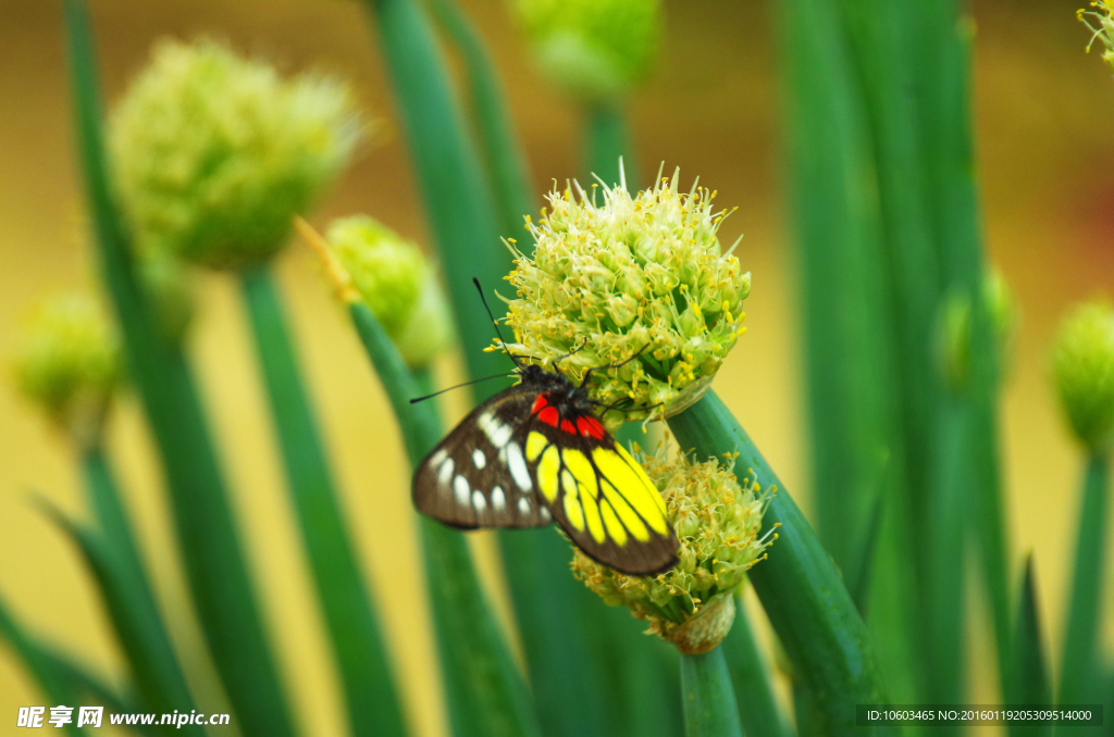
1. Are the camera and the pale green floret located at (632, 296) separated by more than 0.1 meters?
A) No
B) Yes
B
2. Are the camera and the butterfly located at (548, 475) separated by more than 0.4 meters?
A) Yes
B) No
B
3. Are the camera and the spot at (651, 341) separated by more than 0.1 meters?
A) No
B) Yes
B
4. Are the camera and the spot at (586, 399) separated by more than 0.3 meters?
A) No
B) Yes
A
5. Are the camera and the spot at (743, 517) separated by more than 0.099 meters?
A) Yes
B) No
A
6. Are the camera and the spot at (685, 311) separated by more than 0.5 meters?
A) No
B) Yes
A
